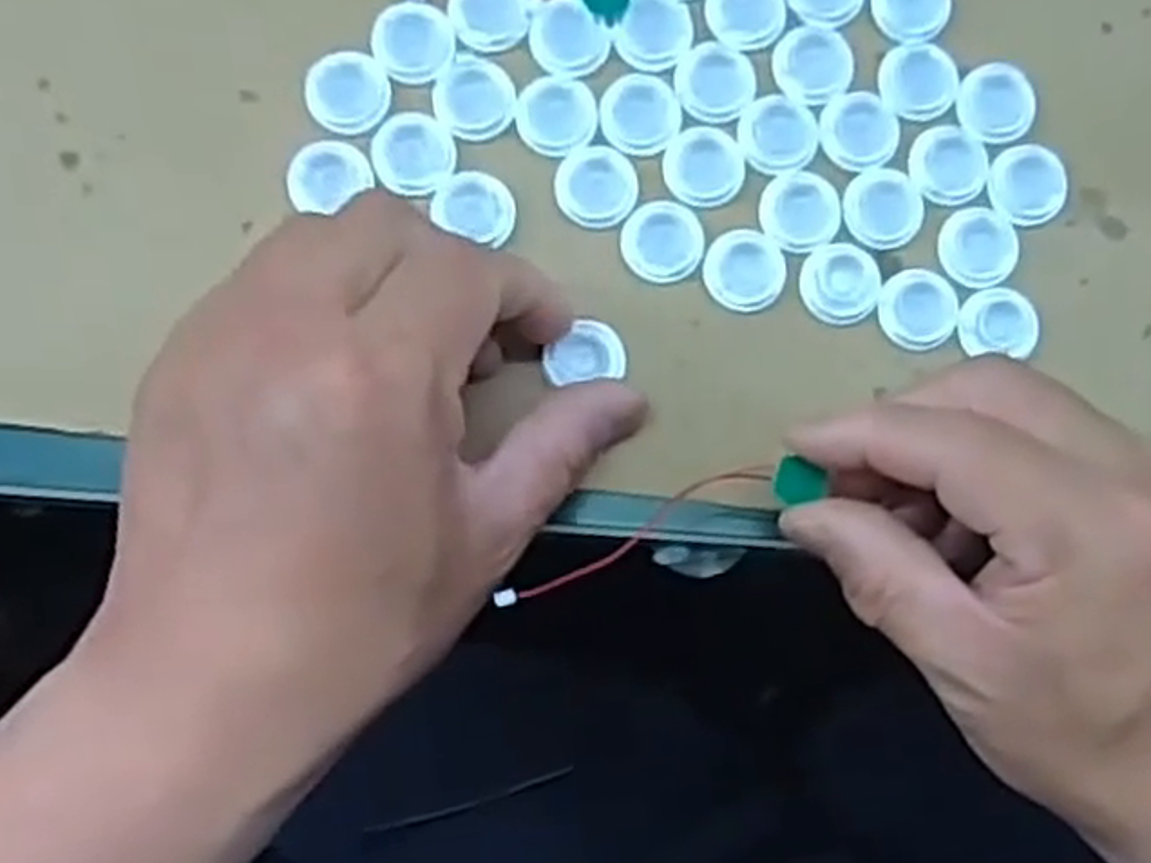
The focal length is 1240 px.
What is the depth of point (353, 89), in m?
0.342
